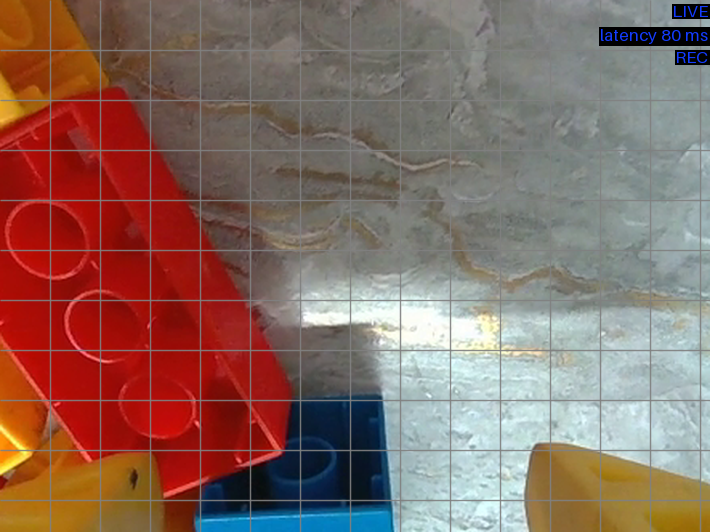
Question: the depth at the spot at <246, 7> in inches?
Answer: 3.9 inches.

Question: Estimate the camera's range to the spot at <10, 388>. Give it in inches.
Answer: 4.1 inches.

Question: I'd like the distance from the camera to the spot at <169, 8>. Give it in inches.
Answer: 3.9 inches.

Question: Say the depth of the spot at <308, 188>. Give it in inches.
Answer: 4.4 inches.

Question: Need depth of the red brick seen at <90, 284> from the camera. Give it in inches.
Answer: 3.7 inches.

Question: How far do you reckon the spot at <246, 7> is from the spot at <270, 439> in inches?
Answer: 2.8 inches.

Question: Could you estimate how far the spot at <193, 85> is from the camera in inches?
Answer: 4.1 inches.

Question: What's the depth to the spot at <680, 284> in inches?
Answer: 4.7 inches.

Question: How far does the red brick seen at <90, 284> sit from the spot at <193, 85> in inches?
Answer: 1.5 inches.

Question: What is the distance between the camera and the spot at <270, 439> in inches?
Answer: 4.0 inches.

